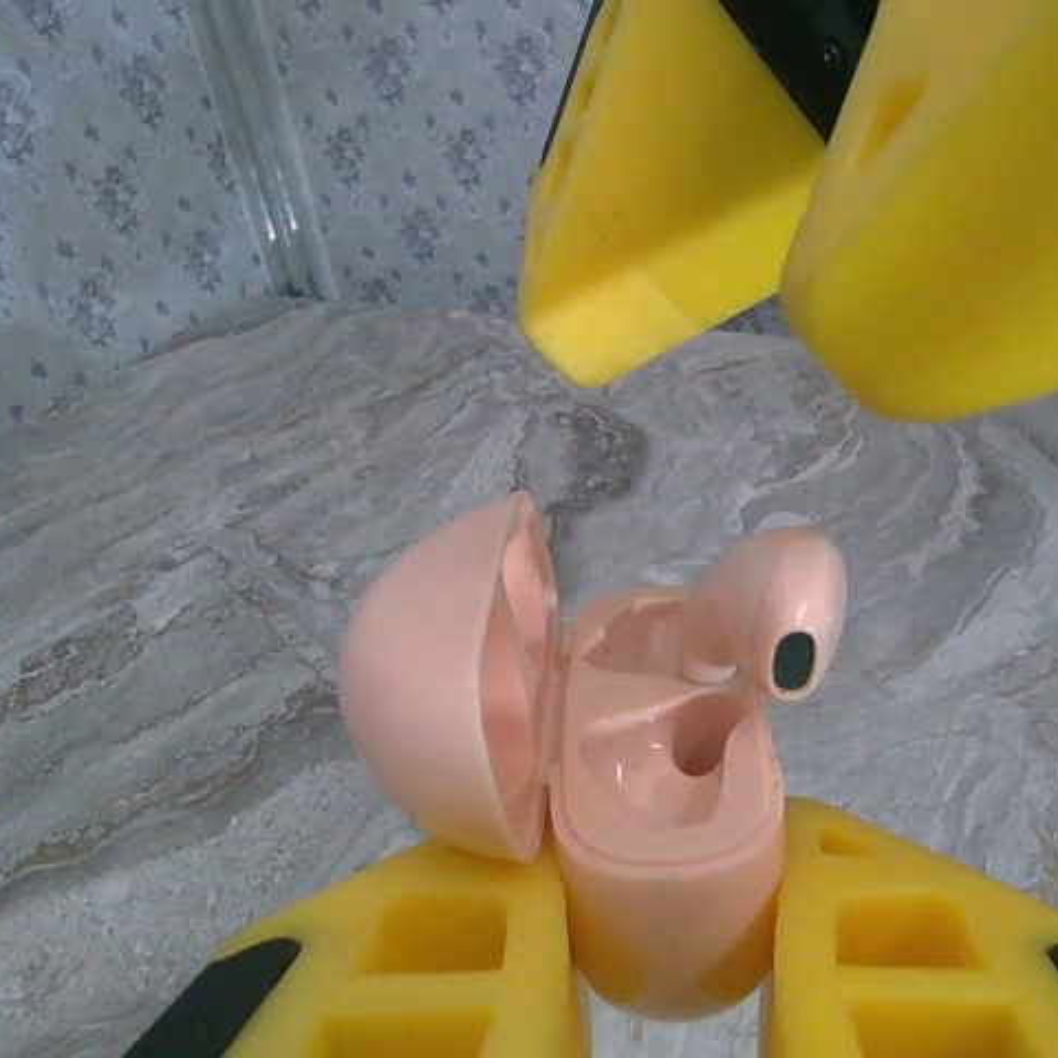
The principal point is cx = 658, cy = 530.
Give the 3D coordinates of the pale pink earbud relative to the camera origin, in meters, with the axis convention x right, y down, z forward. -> (0.009, 0.007, 0.074)
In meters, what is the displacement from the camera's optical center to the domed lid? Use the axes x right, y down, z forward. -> (-0.016, 0.009, 0.067)
